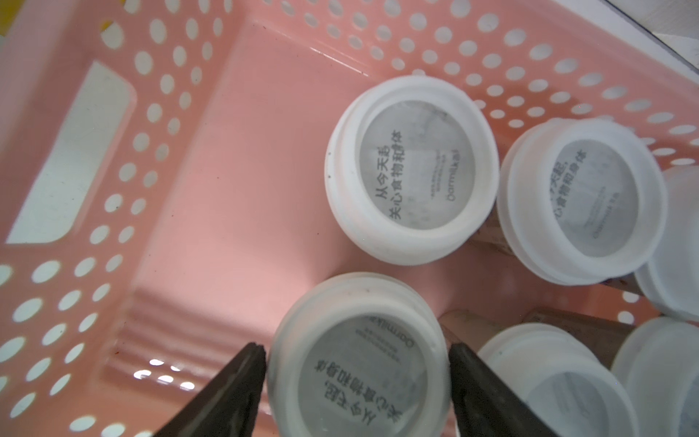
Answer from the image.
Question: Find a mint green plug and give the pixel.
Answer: No mint green plug in view

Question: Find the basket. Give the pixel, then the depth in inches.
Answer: (235,125), 6.3 in

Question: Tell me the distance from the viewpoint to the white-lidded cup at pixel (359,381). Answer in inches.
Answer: Approximately 3.4 in

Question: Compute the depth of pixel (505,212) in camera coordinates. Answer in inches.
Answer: Approximately 4.3 in

